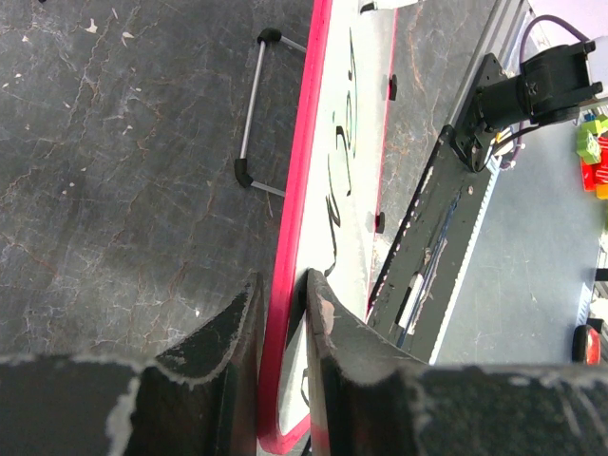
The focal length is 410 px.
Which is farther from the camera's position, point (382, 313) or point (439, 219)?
point (439, 219)

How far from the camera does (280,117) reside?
39.1cm

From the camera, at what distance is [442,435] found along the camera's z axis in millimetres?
31

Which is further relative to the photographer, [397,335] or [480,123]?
[480,123]

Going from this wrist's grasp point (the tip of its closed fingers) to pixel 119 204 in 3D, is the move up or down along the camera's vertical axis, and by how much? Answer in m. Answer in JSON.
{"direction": "up", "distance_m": 0.036}

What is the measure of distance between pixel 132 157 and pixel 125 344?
0.452 ft

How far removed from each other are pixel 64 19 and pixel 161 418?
1.090 feet

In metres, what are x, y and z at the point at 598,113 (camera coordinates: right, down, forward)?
(0.627, -0.244, 0.890)

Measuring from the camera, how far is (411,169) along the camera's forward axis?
0.506 meters

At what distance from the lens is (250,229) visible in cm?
36.0

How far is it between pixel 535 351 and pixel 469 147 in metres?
0.344

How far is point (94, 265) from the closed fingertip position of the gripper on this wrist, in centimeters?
19.1

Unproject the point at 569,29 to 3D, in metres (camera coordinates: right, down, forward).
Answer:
(0.455, -0.340, 0.716)

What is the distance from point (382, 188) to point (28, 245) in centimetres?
34.6

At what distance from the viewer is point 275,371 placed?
11.5 cm

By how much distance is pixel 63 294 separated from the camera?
0.267 metres

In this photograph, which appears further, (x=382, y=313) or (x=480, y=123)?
(x=480, y=123)

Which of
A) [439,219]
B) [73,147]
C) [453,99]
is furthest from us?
[453,99]

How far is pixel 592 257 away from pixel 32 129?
3.117 feet

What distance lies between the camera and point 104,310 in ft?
0.925

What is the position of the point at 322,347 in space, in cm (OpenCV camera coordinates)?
(0.4, 2.4, 8.1)

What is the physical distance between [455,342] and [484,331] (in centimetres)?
7.1

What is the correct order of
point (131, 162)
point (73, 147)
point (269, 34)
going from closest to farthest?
point (73, 147), point (131, 162), point (269, 34)

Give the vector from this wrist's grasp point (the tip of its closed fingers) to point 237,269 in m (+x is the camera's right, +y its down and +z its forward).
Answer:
(-0.050, 0.016, 0.200)

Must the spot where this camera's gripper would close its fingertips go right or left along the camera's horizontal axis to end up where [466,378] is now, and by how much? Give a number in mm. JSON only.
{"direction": "right", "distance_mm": 21}

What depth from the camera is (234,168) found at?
1.167 ft

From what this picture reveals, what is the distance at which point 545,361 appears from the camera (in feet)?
2.207
